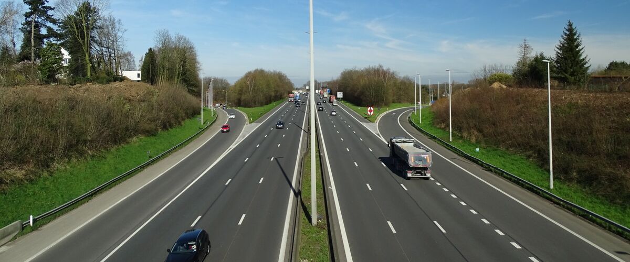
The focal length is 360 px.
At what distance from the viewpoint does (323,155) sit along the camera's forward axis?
37.6 m

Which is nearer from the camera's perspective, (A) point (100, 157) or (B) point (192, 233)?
(B) point (192, 233)

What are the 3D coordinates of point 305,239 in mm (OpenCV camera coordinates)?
(-412, 4624, 15492)

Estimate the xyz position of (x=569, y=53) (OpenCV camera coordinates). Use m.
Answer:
(34.41, -10.55, 49.38)

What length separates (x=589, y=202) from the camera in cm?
2147

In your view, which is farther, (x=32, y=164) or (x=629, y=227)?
(x=32, y=164)

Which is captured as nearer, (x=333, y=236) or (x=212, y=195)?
(x=333, y=236)

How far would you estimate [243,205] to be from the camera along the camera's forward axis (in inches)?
828

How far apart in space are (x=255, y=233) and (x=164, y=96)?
44.0 metres

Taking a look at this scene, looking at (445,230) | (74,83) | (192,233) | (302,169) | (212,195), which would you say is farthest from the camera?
(74,83)

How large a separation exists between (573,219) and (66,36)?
71112 millimetres

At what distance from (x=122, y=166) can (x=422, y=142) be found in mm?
32450

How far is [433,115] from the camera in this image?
6431 centimetres

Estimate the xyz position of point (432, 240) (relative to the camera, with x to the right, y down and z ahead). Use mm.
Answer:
(4968, 4636, 15383)

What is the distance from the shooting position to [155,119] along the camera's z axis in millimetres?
46750

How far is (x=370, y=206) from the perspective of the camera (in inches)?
808

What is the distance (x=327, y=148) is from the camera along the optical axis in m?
41.9

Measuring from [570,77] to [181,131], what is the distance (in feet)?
177

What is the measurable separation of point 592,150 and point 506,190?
8602 millimetres

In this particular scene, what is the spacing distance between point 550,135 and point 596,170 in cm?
396

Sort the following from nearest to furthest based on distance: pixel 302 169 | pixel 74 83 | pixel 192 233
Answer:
1. pixel 192 233
2. pixel 302 169
3. pixel 74 83

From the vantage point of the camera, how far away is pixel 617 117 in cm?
2938

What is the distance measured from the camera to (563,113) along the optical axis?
34750 mm
